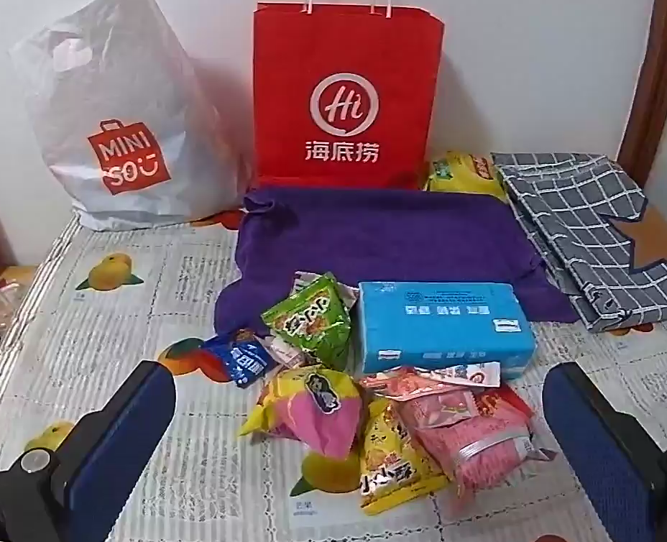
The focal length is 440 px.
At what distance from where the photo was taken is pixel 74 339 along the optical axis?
40.2 cm

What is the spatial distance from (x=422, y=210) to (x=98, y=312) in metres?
0.435

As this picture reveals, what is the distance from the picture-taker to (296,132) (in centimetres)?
54.2

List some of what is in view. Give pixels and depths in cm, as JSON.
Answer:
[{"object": "white Miniso bag", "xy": [120, 121], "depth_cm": 44.7}, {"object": "red paper bag", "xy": [346, 95], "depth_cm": 51.2}, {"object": "blue packet", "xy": [240, 359], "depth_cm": 38.8}, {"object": "green packet", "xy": [312, 321], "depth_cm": 37.1}, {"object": "purple cloth", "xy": [375, 236], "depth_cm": 56.5}, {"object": "pink packet", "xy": [472, 430], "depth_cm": 29.8}]

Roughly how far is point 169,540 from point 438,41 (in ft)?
1.857

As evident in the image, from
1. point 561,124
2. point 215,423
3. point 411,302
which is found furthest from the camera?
point 561,124

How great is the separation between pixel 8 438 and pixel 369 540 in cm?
32.3

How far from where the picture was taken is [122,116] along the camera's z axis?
1.455 feet

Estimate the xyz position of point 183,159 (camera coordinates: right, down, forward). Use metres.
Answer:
(-0.182, -0.132, 0.500)

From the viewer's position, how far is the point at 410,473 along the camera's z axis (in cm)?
29.7

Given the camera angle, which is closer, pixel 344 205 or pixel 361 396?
pixel 361 396

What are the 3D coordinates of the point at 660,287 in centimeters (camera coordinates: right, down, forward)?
(43.5, 3.1, 47.4)

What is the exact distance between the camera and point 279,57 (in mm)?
475

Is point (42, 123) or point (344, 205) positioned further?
point (344, 205)

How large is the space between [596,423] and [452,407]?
27.6cm

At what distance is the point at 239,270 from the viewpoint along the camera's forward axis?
0.504 meters

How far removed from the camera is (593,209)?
1.949 feet

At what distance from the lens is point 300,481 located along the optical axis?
313 millimetres
